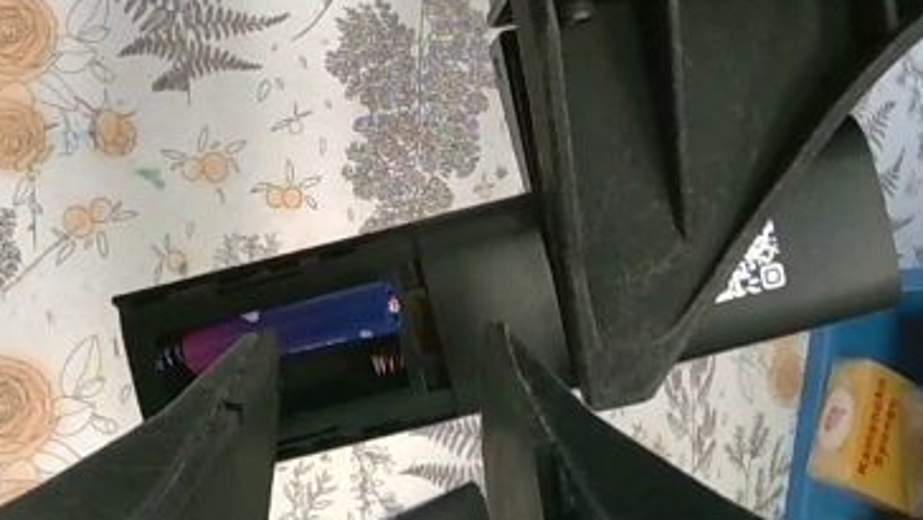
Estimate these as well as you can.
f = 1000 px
Prompt: Does the purple-blue battery located at (313, 323) lie left or right of the jaws?
Response: left

Prompt: How far away from the viewer does the purple-blue battery located at (313, 323) sit? Answer in inches. A rough figure will do. Just the number.
Response: 7

